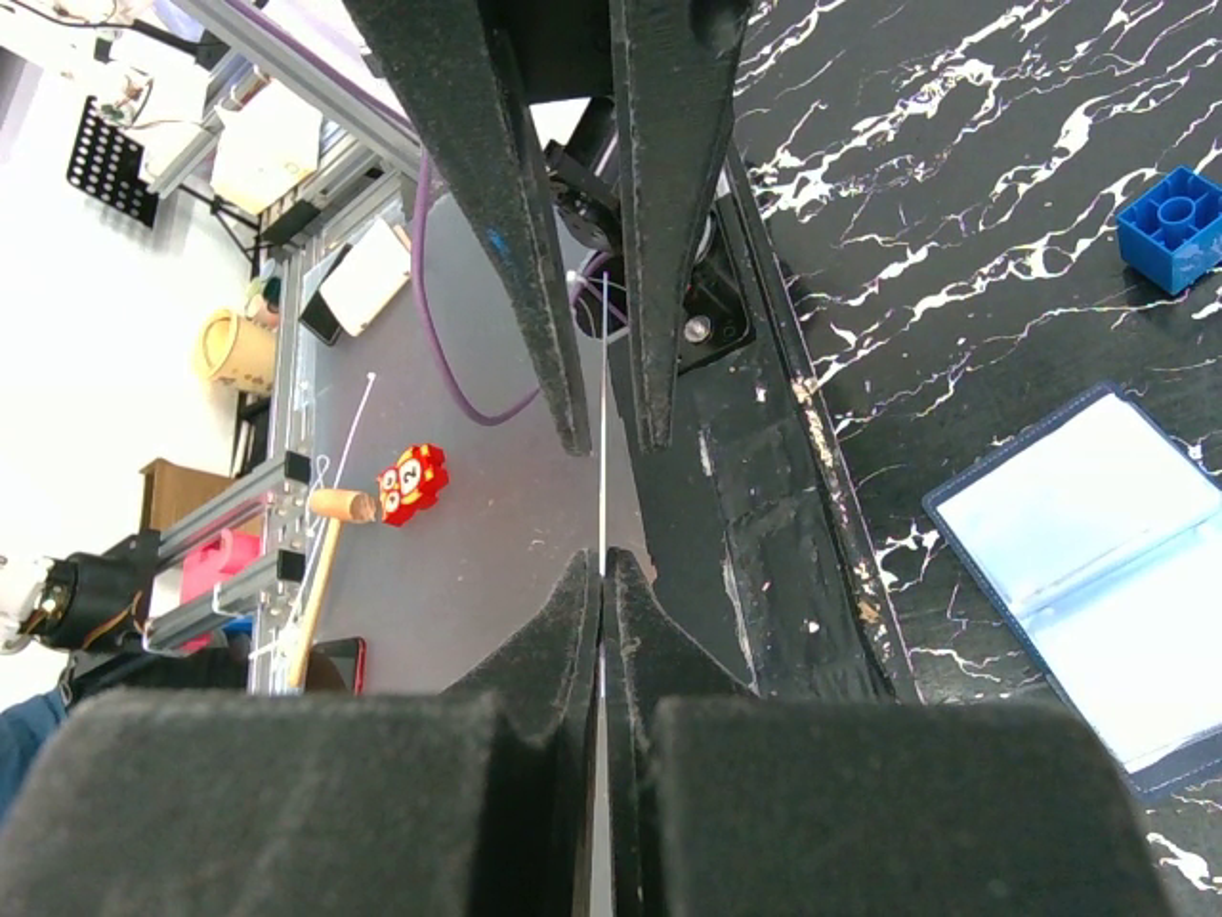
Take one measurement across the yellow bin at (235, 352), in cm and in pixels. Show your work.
Actual span ≈ 21.2 cm
Edges: (229, 384), (247, 320)
Span in pixels = √((247 - 229)² + (384 - 320)²) = 66 px
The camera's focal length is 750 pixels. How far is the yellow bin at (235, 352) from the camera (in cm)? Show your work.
Distance = focal length × actual span / span in pixels = 750 × 21.2 / 66 = 240.9 cm
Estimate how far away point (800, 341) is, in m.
0.47
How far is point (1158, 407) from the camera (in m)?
0.34
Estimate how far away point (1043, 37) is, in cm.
43.1
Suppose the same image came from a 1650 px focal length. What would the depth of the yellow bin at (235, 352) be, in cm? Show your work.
Distance = focal length × actual span / span in pixels = 1650 × 21.2 / 66 = 530.0 cm
